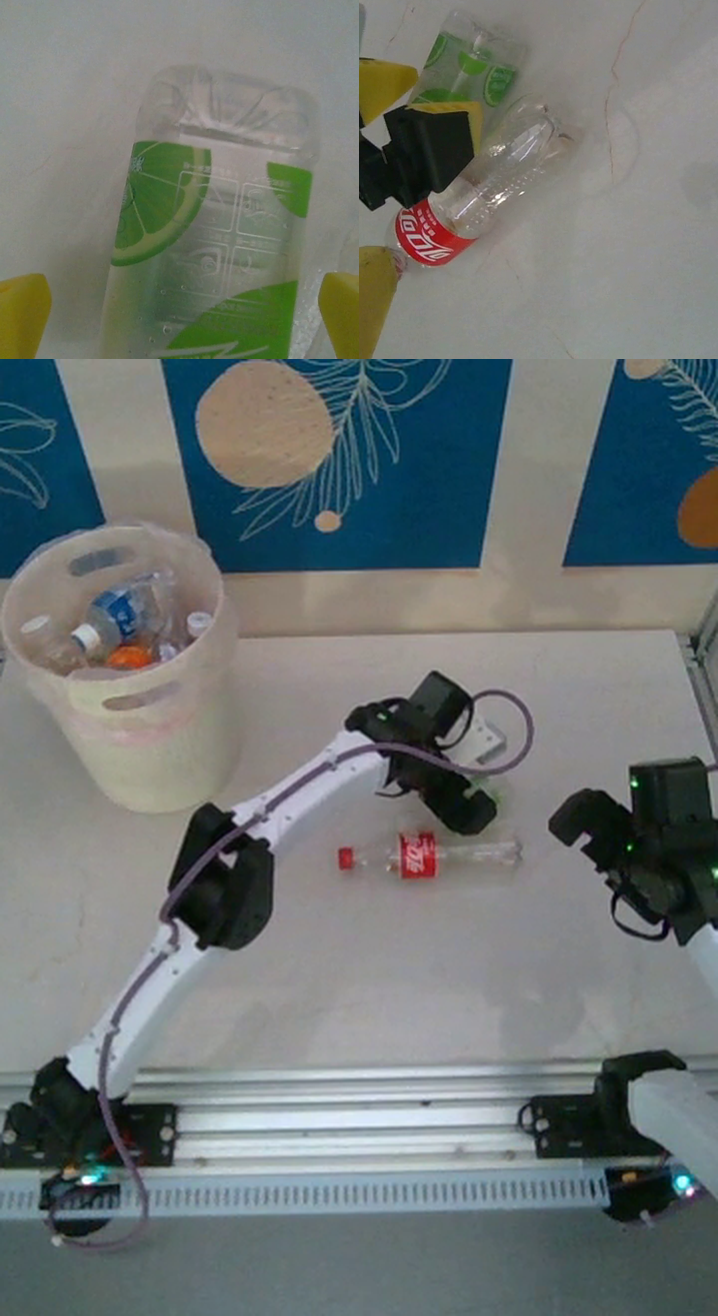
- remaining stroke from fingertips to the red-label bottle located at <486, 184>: 16.8 centimetres
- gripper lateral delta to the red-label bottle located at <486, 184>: Left by 7.1 centimetres
